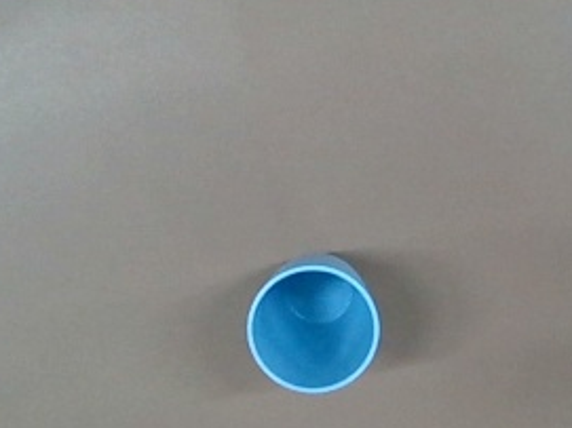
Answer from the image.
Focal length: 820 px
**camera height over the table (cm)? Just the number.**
57.3

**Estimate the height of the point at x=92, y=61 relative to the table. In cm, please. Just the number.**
0.0

